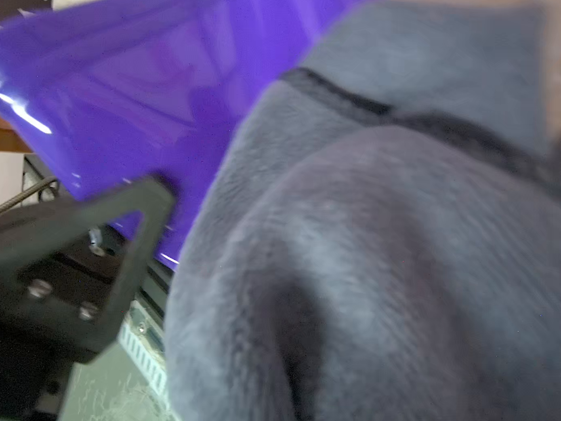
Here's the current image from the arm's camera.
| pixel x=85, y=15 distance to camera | 11.4 cm |
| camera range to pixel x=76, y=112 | 11.1 cm |
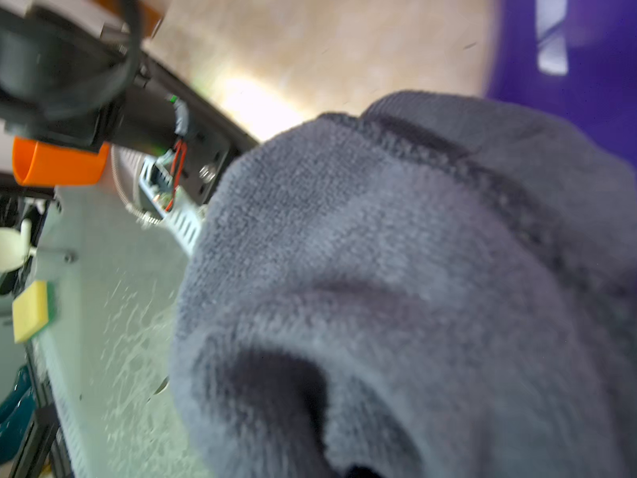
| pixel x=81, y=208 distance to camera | 47.2 cm |
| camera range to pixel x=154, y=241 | 33.3 cm |
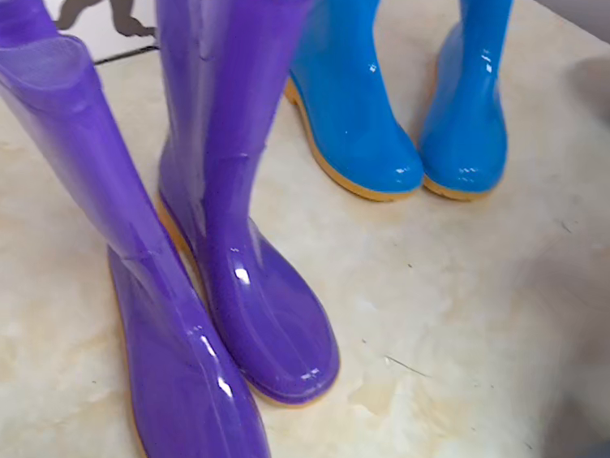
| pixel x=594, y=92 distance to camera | 74.1 cm |
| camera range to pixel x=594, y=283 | 55.1 cm |
